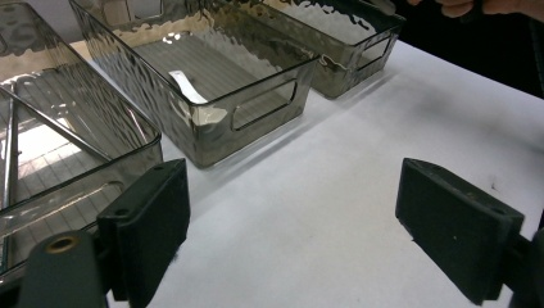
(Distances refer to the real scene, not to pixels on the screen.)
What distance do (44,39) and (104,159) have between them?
170 millimetres

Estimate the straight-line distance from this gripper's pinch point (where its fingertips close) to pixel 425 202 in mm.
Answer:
48

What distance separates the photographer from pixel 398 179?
11.20 inches

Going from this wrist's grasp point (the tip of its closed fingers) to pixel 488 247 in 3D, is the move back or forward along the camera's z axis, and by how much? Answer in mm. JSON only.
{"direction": "back", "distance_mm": 50}

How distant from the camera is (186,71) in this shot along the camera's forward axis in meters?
0.36

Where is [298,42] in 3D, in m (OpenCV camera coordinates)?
(0.028, -0.120, 0.299)

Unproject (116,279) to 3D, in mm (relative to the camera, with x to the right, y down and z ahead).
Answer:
(-37, 30, 65)

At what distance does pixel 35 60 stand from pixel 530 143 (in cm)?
61.4

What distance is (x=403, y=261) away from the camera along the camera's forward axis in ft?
0.73

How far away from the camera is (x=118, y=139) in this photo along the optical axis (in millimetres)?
268

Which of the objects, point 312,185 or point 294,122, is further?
point 294,122

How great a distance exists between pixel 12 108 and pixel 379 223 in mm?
376

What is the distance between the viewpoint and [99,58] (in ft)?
1.10

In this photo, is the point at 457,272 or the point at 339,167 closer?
the point at 457,272

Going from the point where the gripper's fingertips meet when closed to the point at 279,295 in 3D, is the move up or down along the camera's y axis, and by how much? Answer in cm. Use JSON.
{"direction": "down", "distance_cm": 9.2}

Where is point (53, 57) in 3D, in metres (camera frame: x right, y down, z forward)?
(-0.252, -0.112, 0.319)

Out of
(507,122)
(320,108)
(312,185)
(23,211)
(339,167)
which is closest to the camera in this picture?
(23,211)

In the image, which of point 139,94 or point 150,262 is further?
point 139,94

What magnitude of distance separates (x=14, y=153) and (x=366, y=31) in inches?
18.30

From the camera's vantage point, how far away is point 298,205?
9.74 inches

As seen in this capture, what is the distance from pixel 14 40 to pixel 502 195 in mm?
539

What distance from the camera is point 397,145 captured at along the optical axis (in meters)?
0.32

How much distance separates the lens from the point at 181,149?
0.883ft

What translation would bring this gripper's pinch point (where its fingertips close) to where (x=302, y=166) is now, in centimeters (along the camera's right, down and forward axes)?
(2.1, 0.4, 16.6)

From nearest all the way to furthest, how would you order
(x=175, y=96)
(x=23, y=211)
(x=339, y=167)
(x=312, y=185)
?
(x=23, y=211), (x=175, y=96), (x=312, y=185), (x=339, y=167)

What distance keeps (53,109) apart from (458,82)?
1.823 feet

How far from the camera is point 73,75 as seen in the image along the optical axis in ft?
0.92
